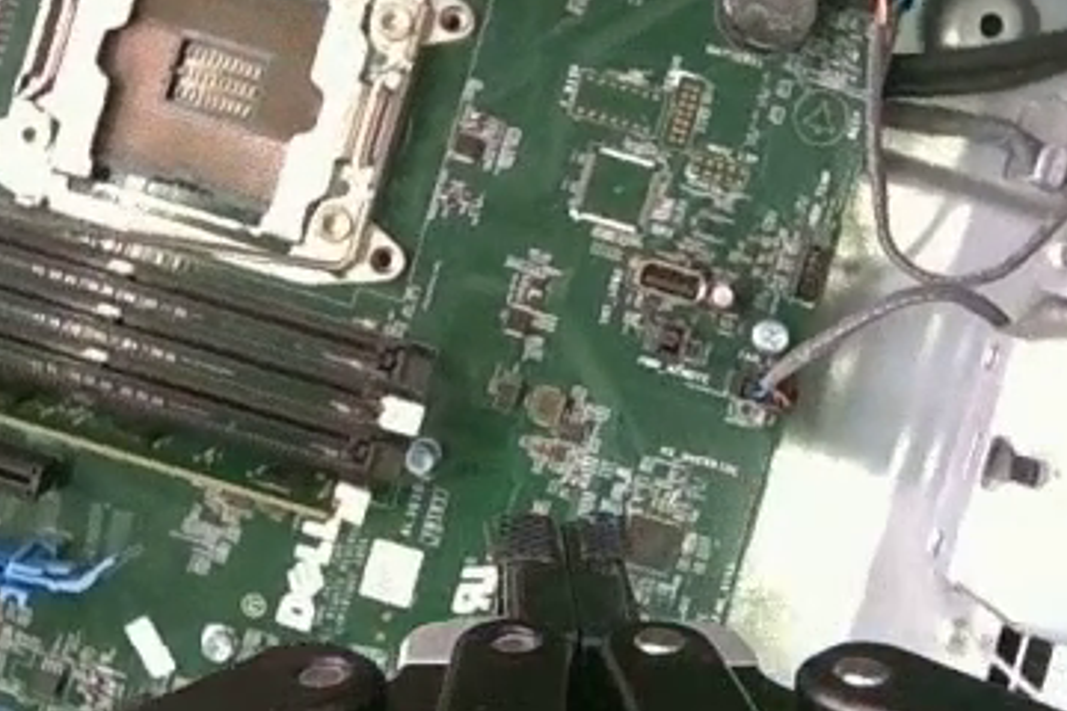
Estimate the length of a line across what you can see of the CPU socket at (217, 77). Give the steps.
True size ≈ 8.4 cm
Endpoints: (38, 25), (399, 130)
Size in pixels = √((399 - 38)² + (130 - 25)²) = 376 px
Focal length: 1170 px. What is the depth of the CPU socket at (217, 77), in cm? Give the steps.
Distance from the camera = focal length · true size / size in pixels = 1170 · 8.4 / 376 = 26.1 cm
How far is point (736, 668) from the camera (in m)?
0.111
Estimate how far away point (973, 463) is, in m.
0.185
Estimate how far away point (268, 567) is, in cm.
26.1
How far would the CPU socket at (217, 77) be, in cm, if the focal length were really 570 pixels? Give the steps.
Distance from the camera = focal length · true size / size in pixels = 570 · 8.4 / 376 = 12.7 cm
